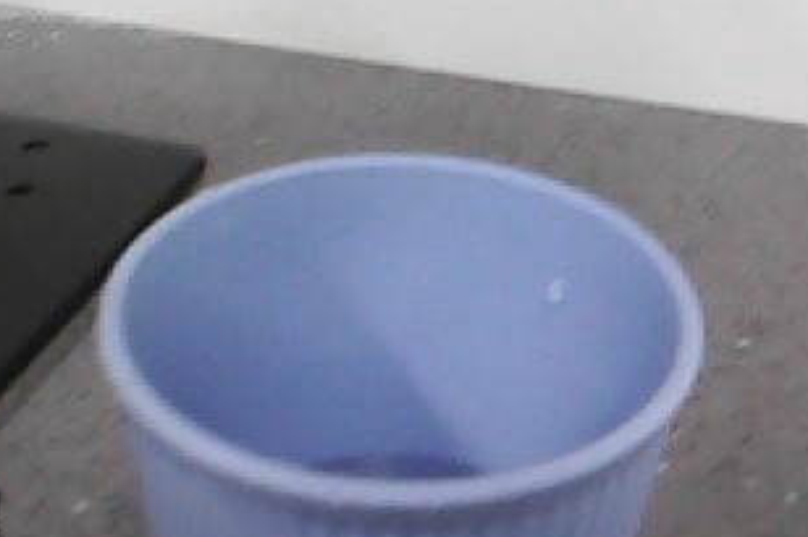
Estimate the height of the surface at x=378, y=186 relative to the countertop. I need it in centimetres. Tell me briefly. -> Its height is 10.3 centimeters.
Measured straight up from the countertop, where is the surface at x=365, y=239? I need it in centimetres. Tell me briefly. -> It's 9.5 centimeters up.
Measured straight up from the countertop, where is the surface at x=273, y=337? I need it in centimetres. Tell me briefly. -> It's 8.2 centimeters up.
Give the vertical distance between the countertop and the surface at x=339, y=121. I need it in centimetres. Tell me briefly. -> It's 0.0 centimeters up.
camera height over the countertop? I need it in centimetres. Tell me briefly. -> It's 21.0 centimeters up.
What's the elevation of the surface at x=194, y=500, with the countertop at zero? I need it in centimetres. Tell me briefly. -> Its height is 9.5 centimeters.
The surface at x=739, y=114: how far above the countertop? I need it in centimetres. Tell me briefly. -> It's 0.0 centimeters up.
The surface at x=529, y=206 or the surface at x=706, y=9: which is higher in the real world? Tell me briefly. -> The surface at x=529, y=206 is higher.
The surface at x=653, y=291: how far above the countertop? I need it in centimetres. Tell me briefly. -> Its height is 10.3 centimeters.
